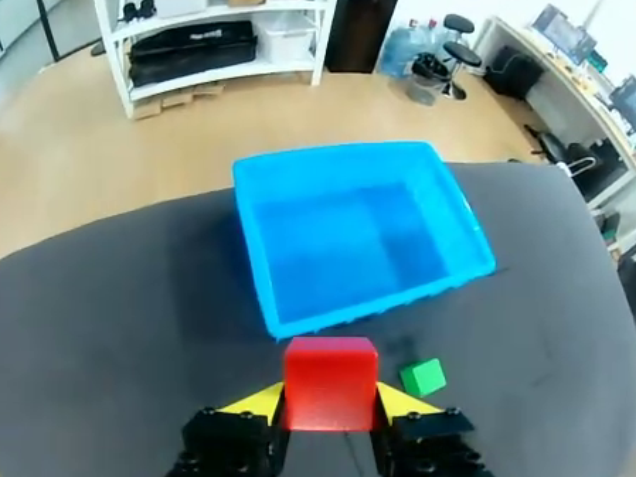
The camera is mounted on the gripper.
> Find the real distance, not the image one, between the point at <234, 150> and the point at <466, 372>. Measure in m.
1.297 m
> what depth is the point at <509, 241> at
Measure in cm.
37.2 cm
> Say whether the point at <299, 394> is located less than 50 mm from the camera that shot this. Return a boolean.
false
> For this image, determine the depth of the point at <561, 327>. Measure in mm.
319 mm
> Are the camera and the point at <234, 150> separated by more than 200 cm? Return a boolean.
false
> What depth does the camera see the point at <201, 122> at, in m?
1.375 m
